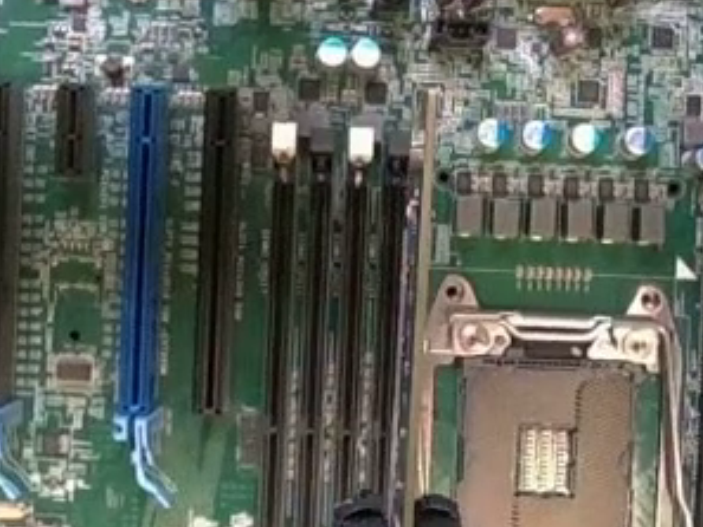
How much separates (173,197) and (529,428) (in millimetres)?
120

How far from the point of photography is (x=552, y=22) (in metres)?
0.27

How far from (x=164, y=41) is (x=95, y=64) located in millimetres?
20

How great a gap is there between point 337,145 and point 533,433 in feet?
0.32

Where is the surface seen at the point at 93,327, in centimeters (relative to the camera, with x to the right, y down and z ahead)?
(-7.3, 1.8, 26.1)

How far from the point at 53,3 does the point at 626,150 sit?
16.6 cm

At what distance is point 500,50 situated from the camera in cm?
26.6

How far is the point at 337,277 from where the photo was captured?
10.25 inches

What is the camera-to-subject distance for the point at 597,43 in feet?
0.88

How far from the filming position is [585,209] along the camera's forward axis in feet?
0.86

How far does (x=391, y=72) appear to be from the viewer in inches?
10.43

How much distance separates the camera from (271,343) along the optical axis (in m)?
0.26

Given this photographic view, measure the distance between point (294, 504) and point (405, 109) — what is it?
116 millimetres

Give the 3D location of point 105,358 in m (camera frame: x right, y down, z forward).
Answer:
(-0.070, 0.027, 0.261)

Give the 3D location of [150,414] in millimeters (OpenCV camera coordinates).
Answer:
(-55, 41, 252)

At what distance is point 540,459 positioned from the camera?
10.44 inches

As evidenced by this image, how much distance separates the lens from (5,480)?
0.24m

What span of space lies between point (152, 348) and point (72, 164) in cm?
5.5
